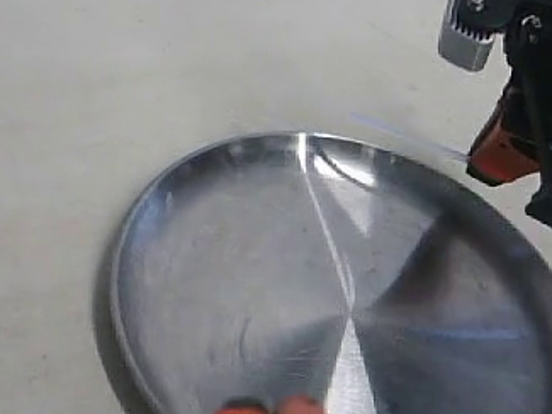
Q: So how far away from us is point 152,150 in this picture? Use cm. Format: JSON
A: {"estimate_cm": 51}
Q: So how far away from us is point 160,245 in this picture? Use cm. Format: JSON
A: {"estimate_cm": 45}
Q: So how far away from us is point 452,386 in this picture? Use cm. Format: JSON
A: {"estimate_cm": 43}
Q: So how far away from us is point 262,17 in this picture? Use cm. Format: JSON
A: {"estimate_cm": 65}
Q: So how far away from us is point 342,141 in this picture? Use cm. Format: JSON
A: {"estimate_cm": 53}
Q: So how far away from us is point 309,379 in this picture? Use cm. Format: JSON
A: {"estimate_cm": 42}
